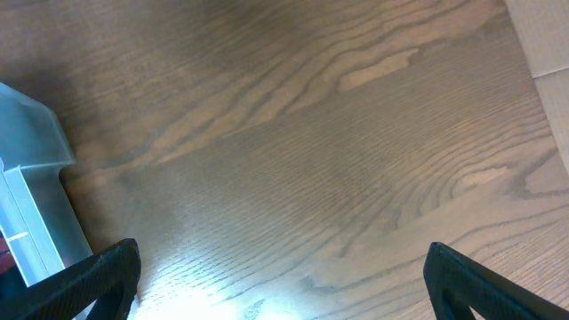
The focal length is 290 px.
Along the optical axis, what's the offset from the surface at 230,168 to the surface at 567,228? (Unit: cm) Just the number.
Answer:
9.1
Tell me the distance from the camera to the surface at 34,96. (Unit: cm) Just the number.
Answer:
28.0
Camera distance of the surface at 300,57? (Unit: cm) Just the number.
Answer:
33.4
